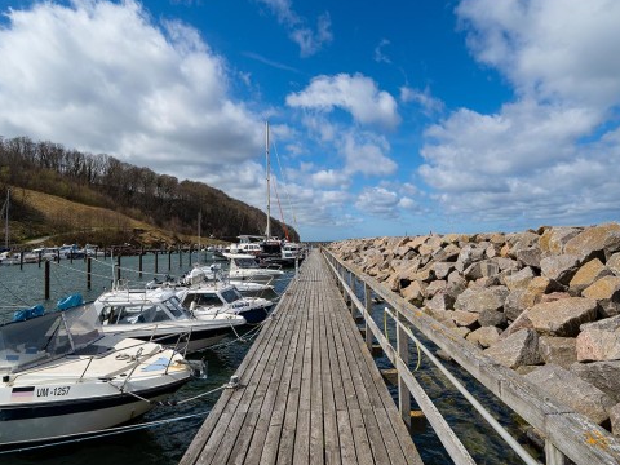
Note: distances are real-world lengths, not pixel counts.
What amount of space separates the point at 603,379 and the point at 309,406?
4.04 metres

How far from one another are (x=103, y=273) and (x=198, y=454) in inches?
2079

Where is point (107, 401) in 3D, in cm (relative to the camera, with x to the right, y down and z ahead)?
(-362, 302, 771)

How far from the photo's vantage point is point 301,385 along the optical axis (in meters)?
7.08

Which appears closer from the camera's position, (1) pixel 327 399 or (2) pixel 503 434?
(2) pixel 503 434

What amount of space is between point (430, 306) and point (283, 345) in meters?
4.99

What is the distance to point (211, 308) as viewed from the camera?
15.8m

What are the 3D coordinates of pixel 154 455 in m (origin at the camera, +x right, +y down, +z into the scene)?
(-2.85, 4.08, 7.88)

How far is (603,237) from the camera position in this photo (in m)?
9.91

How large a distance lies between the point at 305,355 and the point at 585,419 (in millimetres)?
6890

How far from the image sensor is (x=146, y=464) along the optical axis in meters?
7.61

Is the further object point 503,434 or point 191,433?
point 191,433

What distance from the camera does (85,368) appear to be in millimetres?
7630

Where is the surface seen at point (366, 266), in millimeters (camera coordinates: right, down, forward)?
(3629, 2216, 27390)

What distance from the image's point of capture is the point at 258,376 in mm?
7581

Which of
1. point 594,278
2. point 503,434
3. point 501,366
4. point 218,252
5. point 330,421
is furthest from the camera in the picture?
point 218,252

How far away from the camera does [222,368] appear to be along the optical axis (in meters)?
12.8

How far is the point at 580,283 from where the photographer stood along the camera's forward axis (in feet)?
28.8

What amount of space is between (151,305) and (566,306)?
11.2 m

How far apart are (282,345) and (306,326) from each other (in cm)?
225

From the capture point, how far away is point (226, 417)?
5798 mm

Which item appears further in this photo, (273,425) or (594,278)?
(594,278)

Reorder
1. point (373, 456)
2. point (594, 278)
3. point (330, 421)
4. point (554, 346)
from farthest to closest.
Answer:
1. point (594, 278)
2. point (554, 346)
3. point (330, 421)
4. point (373, 456)
